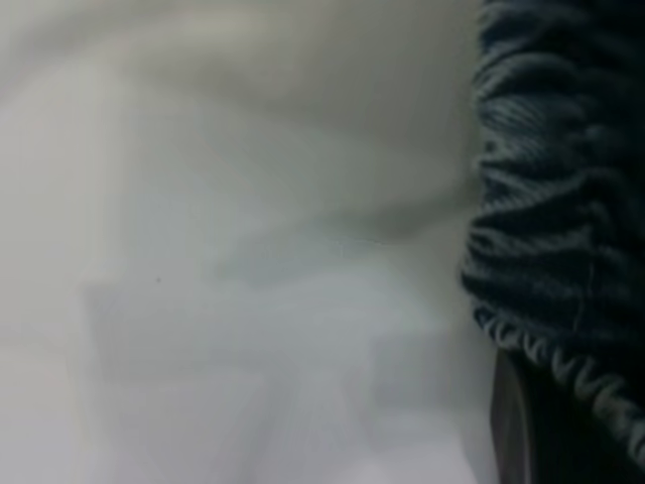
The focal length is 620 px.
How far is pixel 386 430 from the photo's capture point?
129 mm

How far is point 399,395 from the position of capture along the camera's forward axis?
0.126m

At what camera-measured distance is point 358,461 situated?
5.14 inches

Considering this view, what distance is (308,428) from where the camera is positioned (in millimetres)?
126

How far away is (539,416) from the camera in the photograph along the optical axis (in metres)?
0.098

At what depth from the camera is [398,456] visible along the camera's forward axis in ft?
0.430

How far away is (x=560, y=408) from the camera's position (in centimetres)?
10.1
